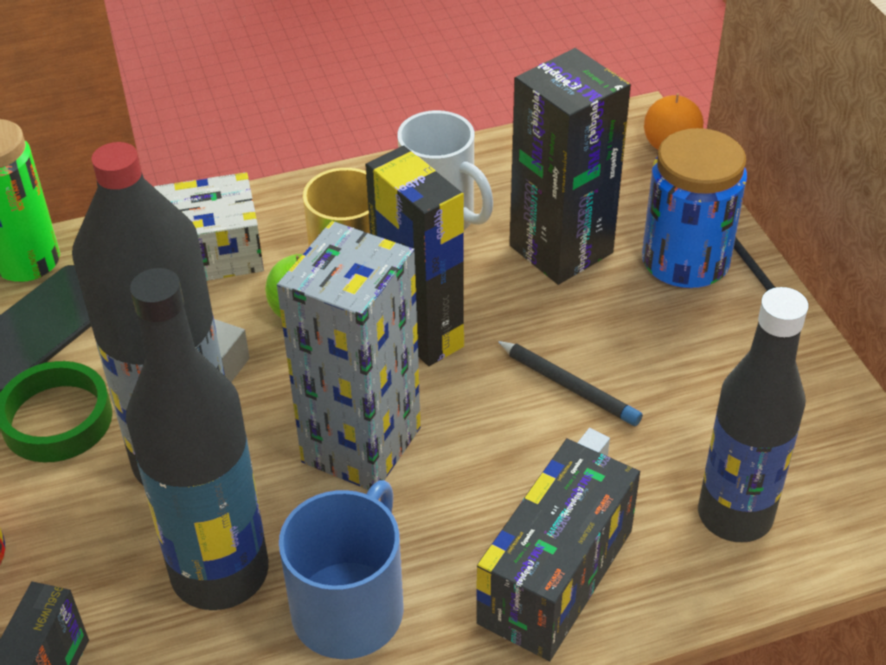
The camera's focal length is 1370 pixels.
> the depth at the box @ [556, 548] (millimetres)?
964
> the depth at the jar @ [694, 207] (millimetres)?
1180
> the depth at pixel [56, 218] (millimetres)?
2594
